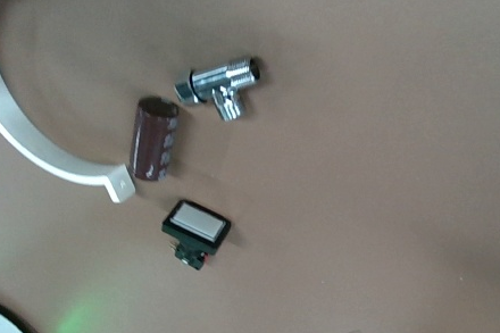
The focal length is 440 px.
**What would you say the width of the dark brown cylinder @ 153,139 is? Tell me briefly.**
That'd be about 3 cm.

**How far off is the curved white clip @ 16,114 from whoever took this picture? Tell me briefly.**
Roughly 37 cm.

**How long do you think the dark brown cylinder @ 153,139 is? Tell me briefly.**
Around 7 cm long.

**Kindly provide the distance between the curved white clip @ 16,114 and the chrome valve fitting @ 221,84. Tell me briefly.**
Straight line: 20 cm.

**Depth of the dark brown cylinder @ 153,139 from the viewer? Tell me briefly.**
Its depth is about 33 cm.

